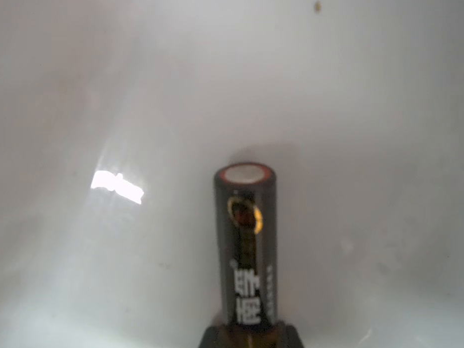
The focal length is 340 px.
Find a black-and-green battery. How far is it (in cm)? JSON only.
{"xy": [244, 182], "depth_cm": 7.2}
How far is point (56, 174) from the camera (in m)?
0.080
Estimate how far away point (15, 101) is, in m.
0.074
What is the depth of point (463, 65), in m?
0.074
